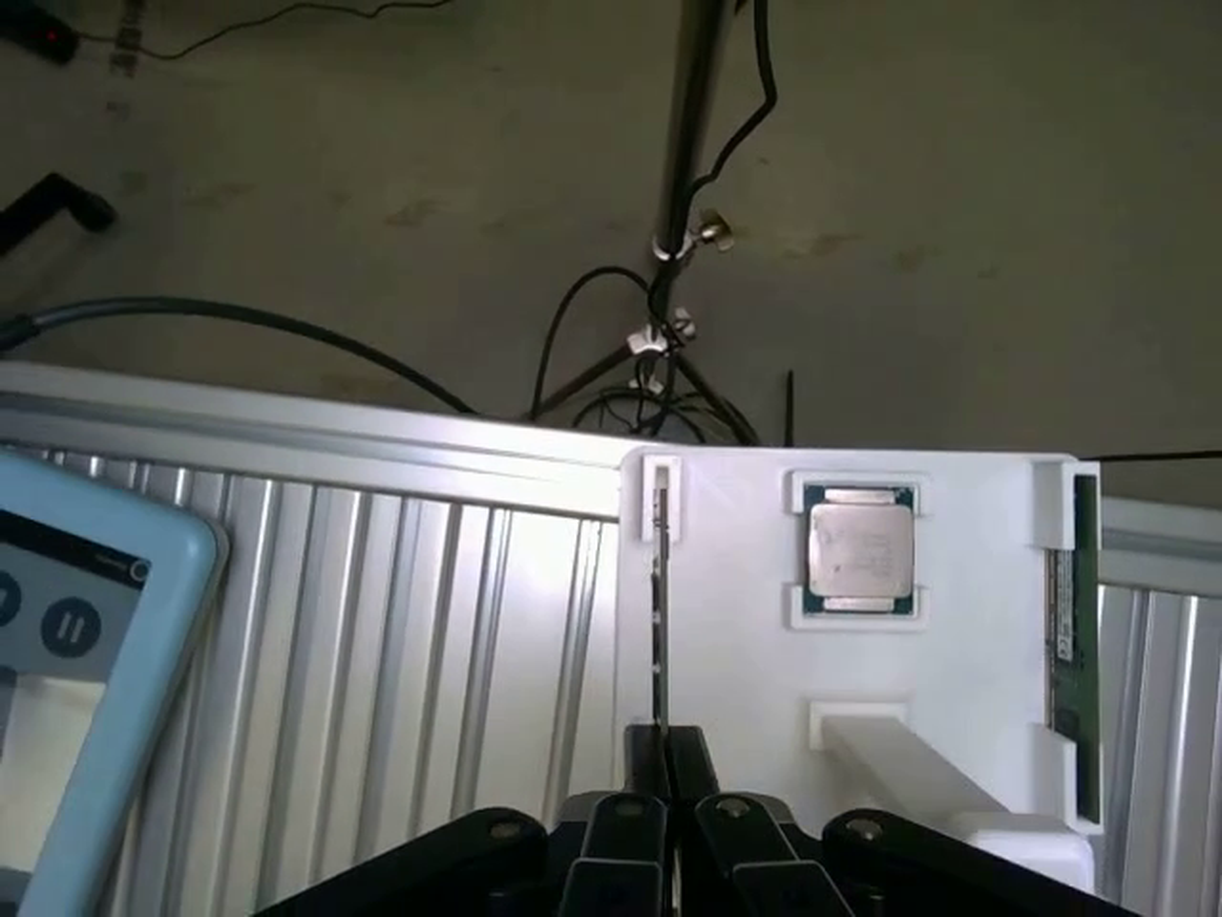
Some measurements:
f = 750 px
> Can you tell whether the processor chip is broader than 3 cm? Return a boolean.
true
